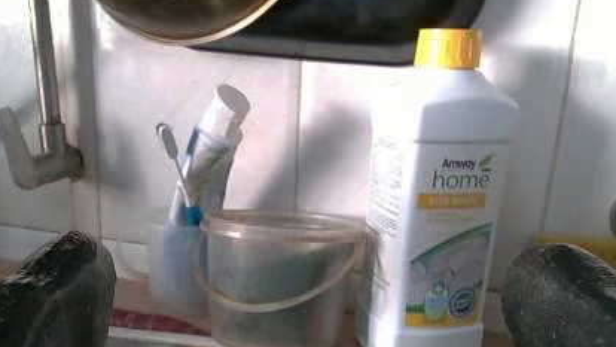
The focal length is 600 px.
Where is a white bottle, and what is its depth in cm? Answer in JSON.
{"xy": [442, 122], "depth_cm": 35.2}
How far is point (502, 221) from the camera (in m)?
0.45
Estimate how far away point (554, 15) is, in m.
0.41
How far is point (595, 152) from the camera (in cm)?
41.8
